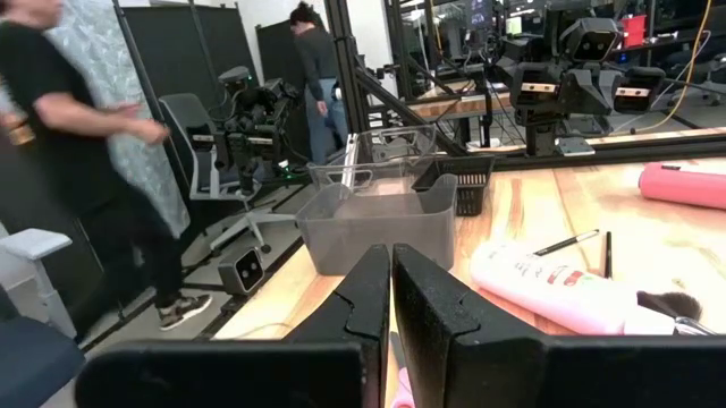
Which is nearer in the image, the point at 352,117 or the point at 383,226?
the point at 383,226

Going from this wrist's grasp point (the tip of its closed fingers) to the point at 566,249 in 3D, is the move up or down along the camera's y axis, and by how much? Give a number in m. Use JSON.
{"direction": "down", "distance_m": 0.035}

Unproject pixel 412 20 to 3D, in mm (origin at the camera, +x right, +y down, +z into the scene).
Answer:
(350, -1260, 2518)

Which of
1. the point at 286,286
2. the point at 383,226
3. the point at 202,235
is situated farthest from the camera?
the point at 202,235

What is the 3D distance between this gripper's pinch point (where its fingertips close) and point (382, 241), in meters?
0.313

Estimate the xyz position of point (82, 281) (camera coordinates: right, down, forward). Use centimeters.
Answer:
(-130.1, 36.1, 169.8)

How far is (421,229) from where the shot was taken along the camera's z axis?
1.327 feet

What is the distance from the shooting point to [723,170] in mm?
538

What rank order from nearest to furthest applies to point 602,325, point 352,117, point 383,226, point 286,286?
point 602,325, point 383,226, point 286,286, point 352,117

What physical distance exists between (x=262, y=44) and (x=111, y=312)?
3.106 meters

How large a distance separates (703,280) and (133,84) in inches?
96.74

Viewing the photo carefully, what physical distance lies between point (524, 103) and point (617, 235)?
8.40 inches

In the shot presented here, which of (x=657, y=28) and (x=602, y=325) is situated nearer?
(x=602, y=325)

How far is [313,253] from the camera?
0.456 meters

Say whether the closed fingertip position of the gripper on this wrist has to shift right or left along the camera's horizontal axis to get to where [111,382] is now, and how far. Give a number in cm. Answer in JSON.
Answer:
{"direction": "left", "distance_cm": 3.5}

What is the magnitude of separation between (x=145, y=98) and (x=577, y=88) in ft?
7.588

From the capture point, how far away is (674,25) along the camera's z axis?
3.136 metres

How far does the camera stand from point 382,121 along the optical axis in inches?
30.23

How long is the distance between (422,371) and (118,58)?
8.047 ft

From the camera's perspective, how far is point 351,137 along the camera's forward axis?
789 millimetres

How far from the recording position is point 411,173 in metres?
0.636

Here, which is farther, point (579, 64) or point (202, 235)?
point (202, 235)

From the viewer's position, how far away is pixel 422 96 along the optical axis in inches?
81.14

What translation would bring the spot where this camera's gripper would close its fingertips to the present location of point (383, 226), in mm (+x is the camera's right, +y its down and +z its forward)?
(15, 6, 306)

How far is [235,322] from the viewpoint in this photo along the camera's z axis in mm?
411

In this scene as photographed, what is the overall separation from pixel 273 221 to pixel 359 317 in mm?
2916

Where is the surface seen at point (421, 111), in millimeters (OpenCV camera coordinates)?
(289, -448, 1779)
